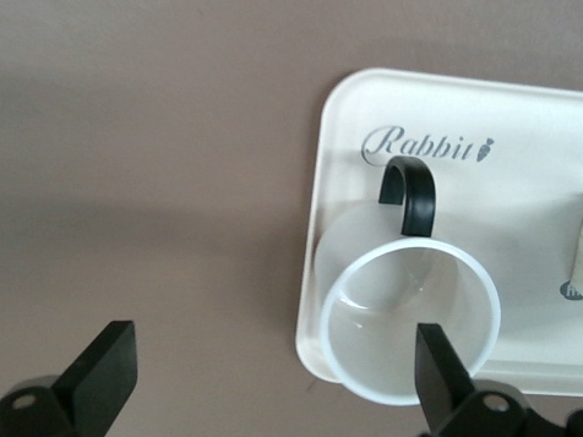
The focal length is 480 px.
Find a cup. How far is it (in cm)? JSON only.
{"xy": [387, 279], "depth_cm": 33.0}
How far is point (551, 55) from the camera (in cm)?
30.5
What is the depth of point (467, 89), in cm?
30.5
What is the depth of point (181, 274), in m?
0.326
